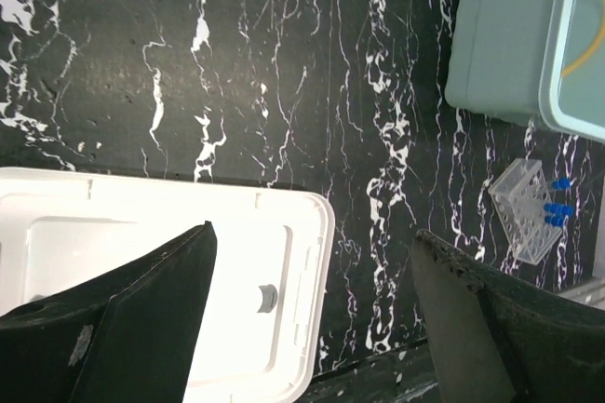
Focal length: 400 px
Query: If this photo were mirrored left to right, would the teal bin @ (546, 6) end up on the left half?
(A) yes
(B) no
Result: A
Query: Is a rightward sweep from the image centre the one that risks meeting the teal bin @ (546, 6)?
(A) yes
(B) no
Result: A
